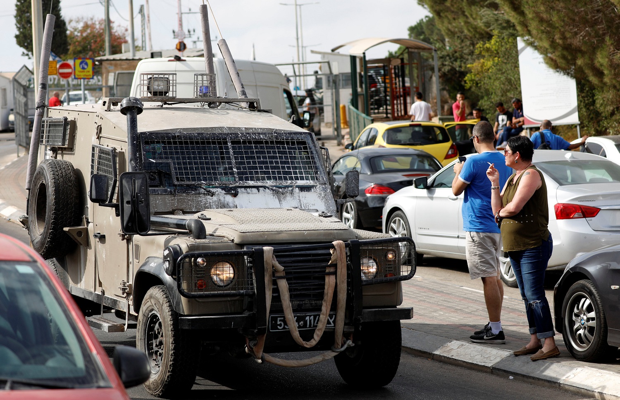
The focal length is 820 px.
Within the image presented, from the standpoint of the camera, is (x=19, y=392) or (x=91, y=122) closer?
(x=19, y=392)

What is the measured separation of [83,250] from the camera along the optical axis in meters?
7.06

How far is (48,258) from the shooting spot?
7.28 metres

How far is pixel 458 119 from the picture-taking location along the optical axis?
80.5 ft

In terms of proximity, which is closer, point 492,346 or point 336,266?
point 336,266

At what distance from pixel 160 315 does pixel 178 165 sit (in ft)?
4.73

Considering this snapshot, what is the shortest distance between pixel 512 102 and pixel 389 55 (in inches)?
620

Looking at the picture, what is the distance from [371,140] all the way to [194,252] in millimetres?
14051

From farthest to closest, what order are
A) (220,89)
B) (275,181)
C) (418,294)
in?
(220,89), (418,294), (275,181)

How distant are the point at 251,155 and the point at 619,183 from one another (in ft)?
16.2

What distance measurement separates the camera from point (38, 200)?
7.24m

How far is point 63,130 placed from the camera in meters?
7.41

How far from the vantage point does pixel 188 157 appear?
6562mm

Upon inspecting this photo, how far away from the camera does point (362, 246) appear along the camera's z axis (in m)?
5.59

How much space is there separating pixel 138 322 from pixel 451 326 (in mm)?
3440

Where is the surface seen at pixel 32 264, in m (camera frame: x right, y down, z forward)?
(-1.12, 0.26, 3.30)

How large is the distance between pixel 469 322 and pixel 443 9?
32352mm

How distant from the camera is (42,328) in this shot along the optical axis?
316 cm

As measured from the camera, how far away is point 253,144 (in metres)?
6.84

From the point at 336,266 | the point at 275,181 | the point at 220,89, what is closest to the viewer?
the point at 336,266

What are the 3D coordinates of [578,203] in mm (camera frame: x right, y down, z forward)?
(2949, 34, 9016)

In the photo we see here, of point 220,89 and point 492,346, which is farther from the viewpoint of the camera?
point 220,89

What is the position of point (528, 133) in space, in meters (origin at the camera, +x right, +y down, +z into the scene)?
(6.31, -1.92, 23.67)
